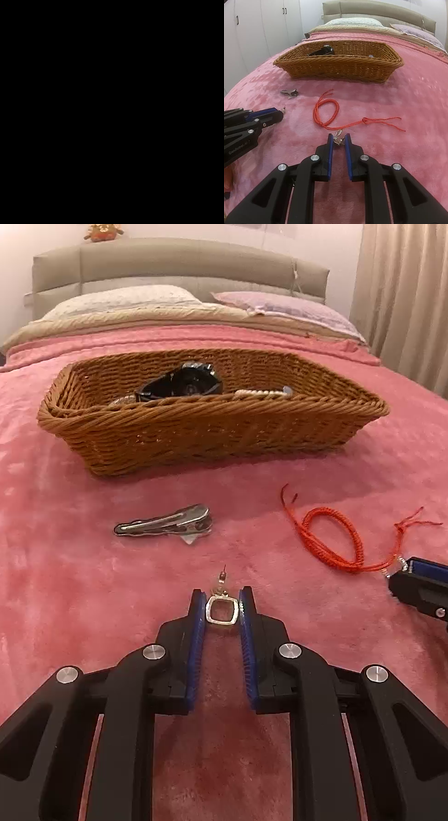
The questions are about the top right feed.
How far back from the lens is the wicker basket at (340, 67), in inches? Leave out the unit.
8
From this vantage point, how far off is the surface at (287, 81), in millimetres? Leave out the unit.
240
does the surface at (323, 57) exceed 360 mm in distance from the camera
No.
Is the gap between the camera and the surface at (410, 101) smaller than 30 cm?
Yes.
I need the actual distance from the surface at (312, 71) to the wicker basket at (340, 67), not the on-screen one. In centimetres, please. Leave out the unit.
7
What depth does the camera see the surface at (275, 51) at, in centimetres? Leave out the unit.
116
